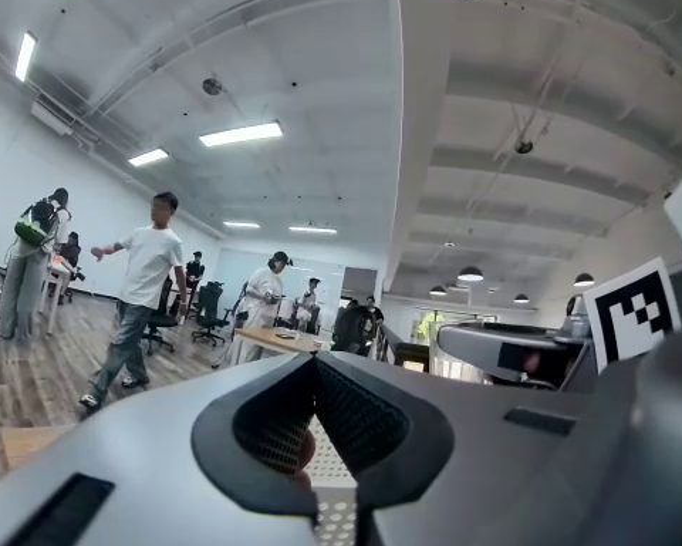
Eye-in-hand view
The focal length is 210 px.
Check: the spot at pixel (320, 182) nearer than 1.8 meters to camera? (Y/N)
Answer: N.
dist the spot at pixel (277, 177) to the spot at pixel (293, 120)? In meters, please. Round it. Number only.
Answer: 1.7
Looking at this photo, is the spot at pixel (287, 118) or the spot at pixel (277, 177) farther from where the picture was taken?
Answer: spot at pixel (277, 177)
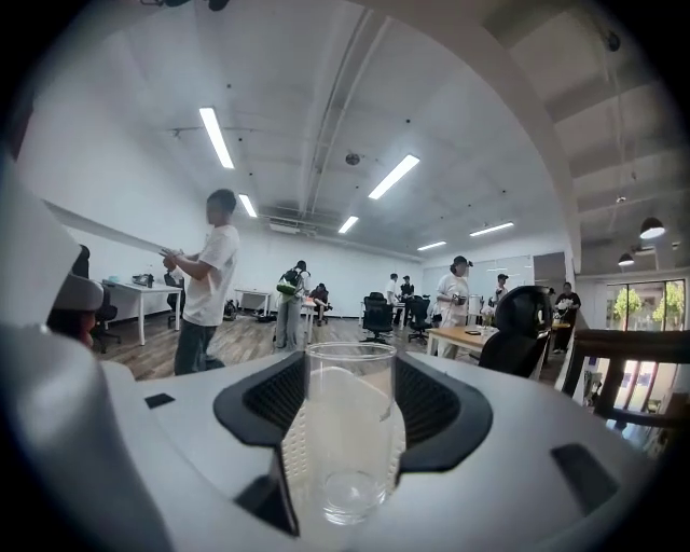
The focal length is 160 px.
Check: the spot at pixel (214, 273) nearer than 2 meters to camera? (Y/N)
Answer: Y.
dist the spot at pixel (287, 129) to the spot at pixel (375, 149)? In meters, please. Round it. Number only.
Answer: 1.6
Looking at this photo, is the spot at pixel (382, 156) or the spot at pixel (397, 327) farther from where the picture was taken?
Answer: spot at pixel (397, 327)
